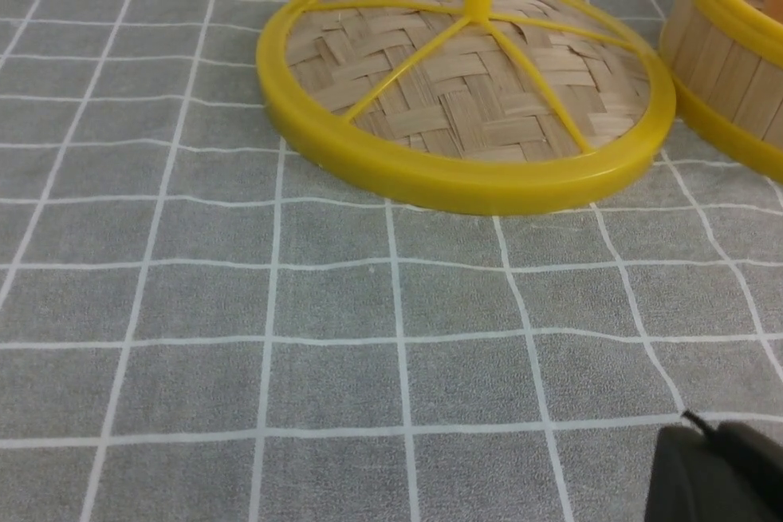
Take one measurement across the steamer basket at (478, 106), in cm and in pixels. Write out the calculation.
Real size ≈ 20.0 cm
Opposite edges: (267, 107), (674, 107)
Size in pixels = 674 − 267 = 407 px
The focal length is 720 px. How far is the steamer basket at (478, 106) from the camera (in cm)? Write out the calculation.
Depth = focal length × real size ÷ size in pixels = 720 × 20.0 ÷ 407 = 35.4 cm
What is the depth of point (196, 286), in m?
0.27
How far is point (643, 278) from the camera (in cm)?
29.5
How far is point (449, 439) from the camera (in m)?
0.23
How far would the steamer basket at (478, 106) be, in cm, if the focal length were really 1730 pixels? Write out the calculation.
Depth = focal length × real size ÷ size in pixels = 1730 × 20.0 ÷ 407 = 85.0 cm
